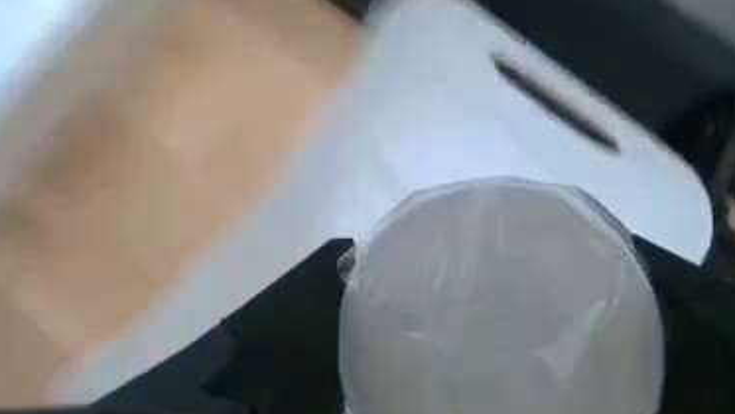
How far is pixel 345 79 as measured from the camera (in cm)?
29.6

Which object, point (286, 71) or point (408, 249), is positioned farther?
point (286, 71)

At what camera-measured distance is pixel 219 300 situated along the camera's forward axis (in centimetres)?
24.8

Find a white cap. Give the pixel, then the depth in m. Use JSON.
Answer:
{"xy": [503, 338], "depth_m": 0.082}

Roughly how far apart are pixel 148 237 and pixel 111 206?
2.3 cm

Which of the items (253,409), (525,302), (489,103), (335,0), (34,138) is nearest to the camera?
(253,409)

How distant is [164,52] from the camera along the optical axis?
1.001 feet

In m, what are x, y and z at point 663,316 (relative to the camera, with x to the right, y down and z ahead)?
(0.040, 0.015, 0.083)

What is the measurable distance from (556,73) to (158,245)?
0.618ft

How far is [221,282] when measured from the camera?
0.811ft

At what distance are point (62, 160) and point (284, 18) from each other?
120mm

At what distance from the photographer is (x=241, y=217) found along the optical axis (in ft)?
0.963

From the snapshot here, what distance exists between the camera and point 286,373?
7.0 cm

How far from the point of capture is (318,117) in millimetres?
296

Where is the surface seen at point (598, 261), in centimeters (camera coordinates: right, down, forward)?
(3.0, 0.7, 8.2)

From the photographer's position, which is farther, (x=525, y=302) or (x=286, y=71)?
(x=286, y=71)

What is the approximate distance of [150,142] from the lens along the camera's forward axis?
0.301 meters

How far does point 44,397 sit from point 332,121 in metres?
0.172
